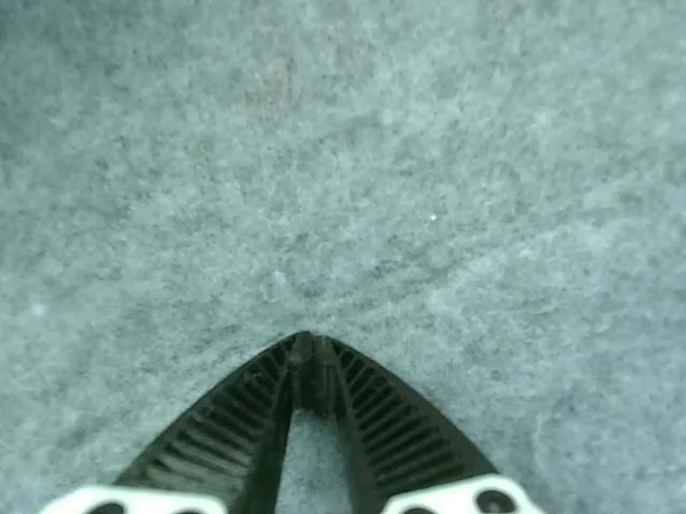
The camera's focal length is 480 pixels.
The distance from the camera to the spot at pixel column 92, row 262 is 5 inches.
Relative to the camera, the spot at pixel column 476, row 47 sits at a depth of 4 inches.
Judging by eye, the spot at pixel column 557, row 427 is 4 inches from the camera.
The spot at pixel column 539, row 233 and the spot at pixel column 92, row 262 sit about 4 inches from each other.
From the lens, the spot at pixel column 208, row 338 is about 5 inches away.
